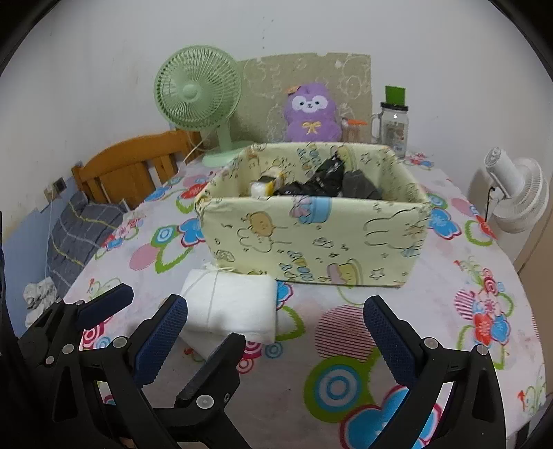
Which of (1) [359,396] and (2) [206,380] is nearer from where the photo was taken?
(2) [206,380]

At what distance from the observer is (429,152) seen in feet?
1.695

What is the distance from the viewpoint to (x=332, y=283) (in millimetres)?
205

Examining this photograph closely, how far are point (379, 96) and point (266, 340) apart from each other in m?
0.654

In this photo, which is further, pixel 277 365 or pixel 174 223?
pixel 174 223

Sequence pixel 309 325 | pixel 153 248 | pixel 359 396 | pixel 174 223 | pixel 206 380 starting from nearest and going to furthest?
pixel 206 380 → pixel 359 396 → pixel 309 325 → pixel 153 248 → pixel 174 223

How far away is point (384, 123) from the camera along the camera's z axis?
40.8 cm

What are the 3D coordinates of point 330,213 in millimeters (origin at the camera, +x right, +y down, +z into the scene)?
(39, -16, 144)

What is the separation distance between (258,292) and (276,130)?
0.564 m

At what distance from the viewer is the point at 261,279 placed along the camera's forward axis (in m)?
0.198

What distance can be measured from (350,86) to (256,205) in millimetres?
560

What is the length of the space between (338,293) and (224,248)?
11.6cm

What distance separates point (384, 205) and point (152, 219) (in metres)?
0.378

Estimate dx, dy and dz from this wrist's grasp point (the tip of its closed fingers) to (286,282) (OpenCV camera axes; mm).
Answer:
(11, 10, 84)

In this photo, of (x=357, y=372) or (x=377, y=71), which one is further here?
(x=377, y=71)

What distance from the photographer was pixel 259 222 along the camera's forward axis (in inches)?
6.41

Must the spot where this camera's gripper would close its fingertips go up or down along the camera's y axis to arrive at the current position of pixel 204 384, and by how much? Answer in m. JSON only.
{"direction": "down", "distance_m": 0.024}

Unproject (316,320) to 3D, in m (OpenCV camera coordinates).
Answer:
(0.037, 0.075, 0.178)

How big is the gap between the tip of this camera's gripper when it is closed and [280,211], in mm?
59

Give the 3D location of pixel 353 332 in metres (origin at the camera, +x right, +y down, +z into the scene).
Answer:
(0.068, 0.083, 0.162)

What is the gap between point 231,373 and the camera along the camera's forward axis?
0.265 ft

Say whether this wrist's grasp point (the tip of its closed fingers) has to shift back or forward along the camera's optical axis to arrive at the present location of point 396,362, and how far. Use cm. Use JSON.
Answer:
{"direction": "back", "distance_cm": 6.1}

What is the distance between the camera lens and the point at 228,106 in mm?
400

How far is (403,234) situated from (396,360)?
101mm

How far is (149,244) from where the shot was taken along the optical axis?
11.73 inches

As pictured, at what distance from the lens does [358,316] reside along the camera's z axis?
0.173 metres

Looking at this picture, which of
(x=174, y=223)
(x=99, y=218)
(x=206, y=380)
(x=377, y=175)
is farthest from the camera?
(x=99, y=218)
